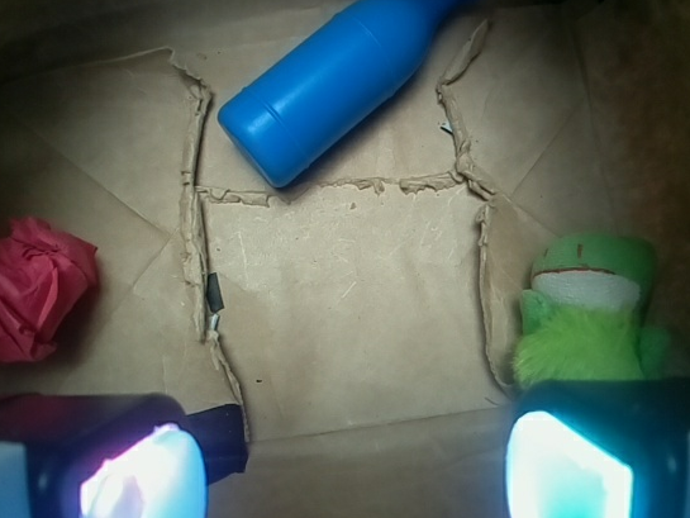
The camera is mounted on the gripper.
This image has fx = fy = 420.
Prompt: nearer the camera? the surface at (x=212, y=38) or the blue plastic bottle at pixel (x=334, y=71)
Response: The blue plastic bottle at pixel (x=334, y=71).

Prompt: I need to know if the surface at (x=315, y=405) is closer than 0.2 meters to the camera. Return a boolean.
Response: True

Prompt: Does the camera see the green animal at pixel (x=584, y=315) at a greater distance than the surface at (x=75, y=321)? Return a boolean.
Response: False

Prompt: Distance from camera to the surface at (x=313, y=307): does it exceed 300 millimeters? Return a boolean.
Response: False

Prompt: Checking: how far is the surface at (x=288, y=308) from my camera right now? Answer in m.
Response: 0.157 meters.

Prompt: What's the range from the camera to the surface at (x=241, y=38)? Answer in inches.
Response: 6.6 inches.

